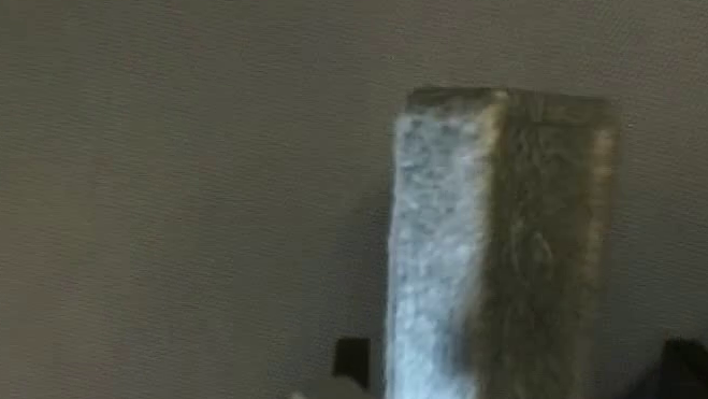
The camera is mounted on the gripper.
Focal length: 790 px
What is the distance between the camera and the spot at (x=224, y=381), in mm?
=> About 263 millimetres
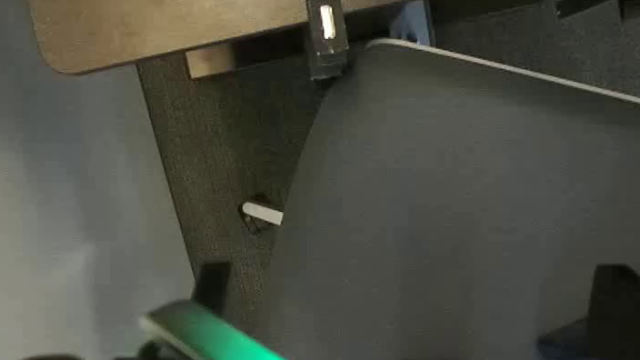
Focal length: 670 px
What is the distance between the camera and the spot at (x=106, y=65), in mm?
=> About 463 millimetres
